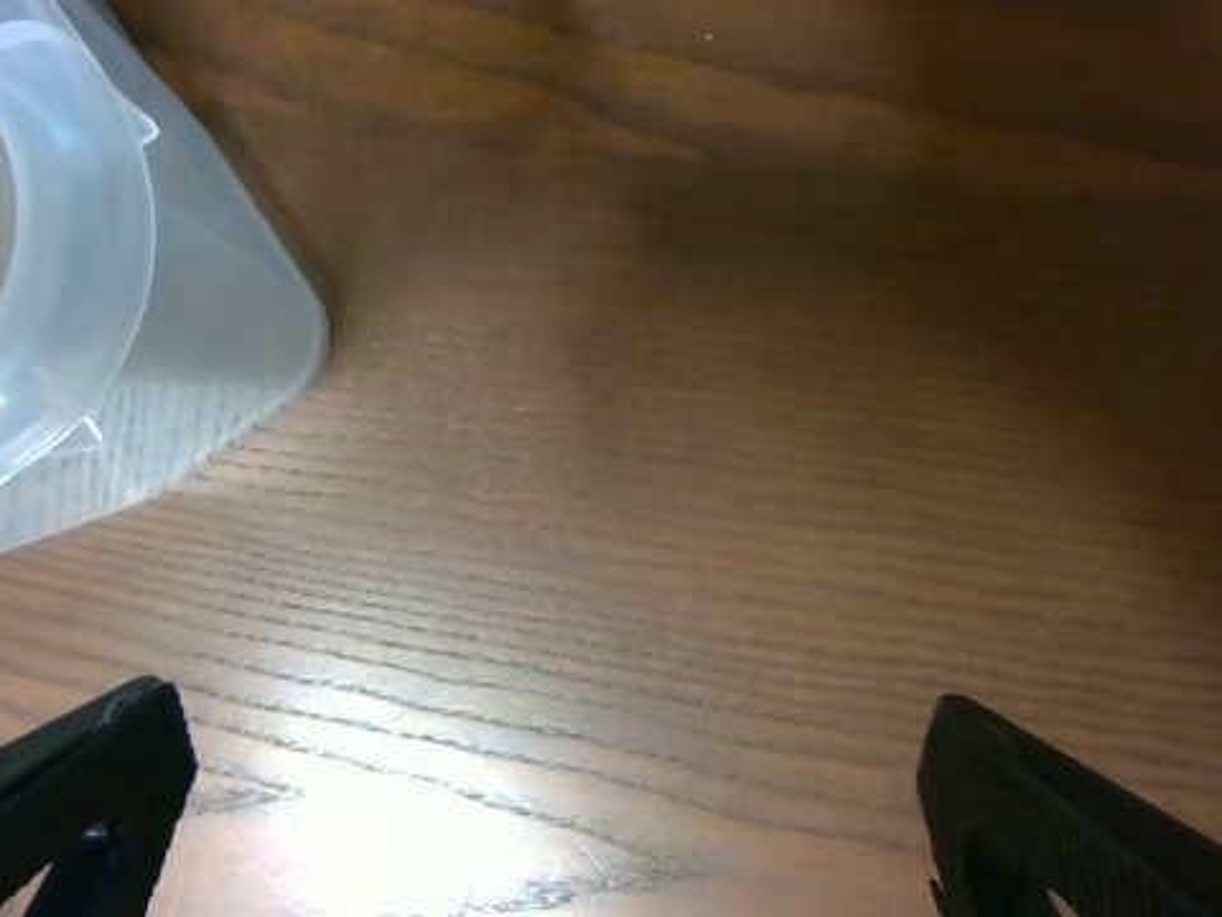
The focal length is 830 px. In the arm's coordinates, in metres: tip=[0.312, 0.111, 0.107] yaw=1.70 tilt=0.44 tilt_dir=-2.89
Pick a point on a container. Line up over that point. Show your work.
Container: at (87, 233)
Spot straight below the gripper: (569, 593)
Gap right in the image ≈ -0.047 m
Gap up in the image ≈ 0.058 m
Image right, in the arm's axes = (cos(yaw), sin(yaw)) = (cos(1.70), sin(1.70)) = (-0.129, 0.992)
Image up, in the arm's axes = (-sin(yaw), cos(yaw)) = (-0.992, -0.129)
Move = gap right · image right + gap up · image up = -0.047 · (-0.129, 0.992) + 0.058 · (-0.992, -0.129) = (-0.051, -0.054) m
Target = tip + move = (0.312, 0.111) + (-0.051, -0.054) = (0.261, 0.057) m
Distance to move = √((-0.051)² + (-0.054)²) = 0.074 m
Lined up to begin with (within 0.02 m)? 0.074 ≥ 0.02, so no
